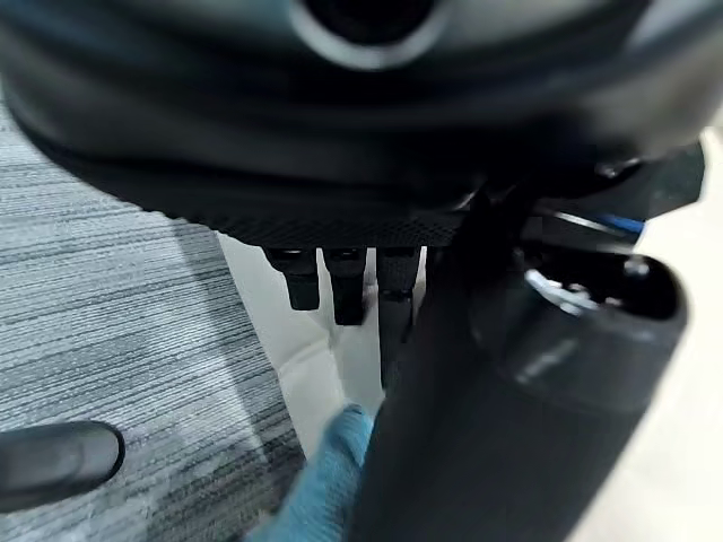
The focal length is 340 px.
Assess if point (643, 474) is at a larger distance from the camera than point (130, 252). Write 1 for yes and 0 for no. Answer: 0
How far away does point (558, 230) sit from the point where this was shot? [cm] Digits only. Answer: 6.1
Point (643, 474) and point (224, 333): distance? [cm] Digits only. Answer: 52.2
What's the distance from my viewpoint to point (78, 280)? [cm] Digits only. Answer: 48.3
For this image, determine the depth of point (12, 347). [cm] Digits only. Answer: 42.9
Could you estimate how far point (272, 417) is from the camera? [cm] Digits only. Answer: 50.6
